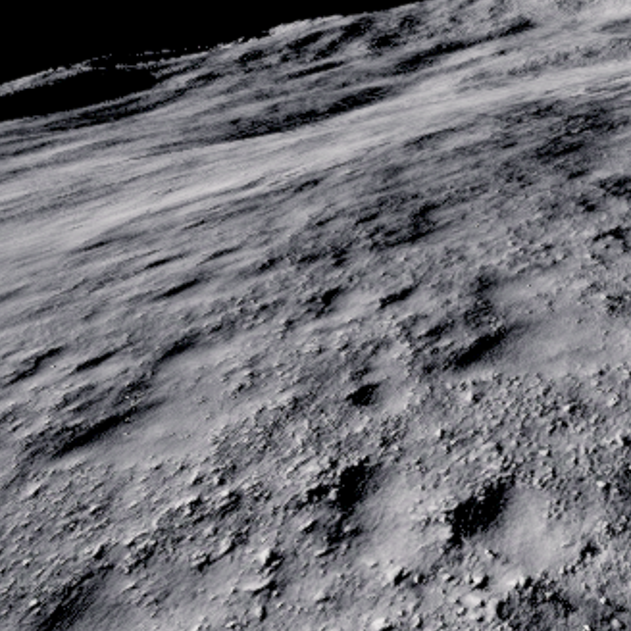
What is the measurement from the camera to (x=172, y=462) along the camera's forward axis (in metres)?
5.76

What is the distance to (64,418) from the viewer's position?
23.2 feet

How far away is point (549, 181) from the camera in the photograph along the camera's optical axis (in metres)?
11.5

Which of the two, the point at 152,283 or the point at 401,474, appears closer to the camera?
the point at 401,474

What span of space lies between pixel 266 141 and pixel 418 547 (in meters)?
27.9

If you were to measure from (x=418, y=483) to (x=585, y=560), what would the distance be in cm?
133

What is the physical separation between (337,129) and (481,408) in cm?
2458

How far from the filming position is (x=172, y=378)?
740 cm

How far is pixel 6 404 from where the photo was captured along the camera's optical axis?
7.76m

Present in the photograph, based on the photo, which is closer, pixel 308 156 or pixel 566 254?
pixel 566 254

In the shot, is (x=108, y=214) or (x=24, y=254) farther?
(x=108, y=214)

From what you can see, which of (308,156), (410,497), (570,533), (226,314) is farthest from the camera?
(308,156)

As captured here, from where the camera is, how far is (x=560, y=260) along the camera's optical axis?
797 cm

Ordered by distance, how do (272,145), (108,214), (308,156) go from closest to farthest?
1. (108,214)
2. (308,156)
3. (272,145)

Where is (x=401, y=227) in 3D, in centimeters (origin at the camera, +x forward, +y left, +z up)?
(1087, -154, 157)

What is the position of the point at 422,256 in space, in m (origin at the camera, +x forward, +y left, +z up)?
(9.28, -1.64, 0.91)

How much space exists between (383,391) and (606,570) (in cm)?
275

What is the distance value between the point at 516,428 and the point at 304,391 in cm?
223

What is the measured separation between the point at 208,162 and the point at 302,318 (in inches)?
725

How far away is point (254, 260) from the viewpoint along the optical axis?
36.0ft

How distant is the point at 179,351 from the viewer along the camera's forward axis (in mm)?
8077

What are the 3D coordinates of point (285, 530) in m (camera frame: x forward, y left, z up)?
(4.60, 0.21, -1.58)

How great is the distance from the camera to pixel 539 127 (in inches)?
667
